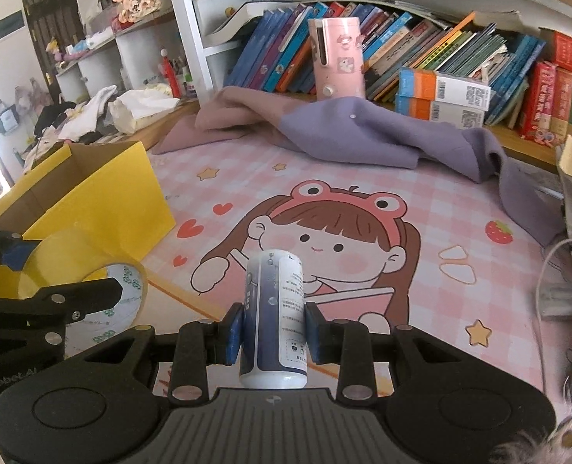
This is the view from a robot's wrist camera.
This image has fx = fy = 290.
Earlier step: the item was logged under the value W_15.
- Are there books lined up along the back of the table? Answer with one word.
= Yes
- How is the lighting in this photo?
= Bright and fairly even
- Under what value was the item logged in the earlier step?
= The item was logged under the value W_15.
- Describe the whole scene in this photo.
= A black gripper holds a white and dark blue cylindrical object over a table with a pink checked cover printed with a cartoon girl. A row of books stands at the back behind a bunched purple-grey cloth, and a yellow box sits on the left. Shelves with assorted items are visible in the upper left.
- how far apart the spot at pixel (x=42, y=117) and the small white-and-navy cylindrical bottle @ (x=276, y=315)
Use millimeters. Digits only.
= 1242
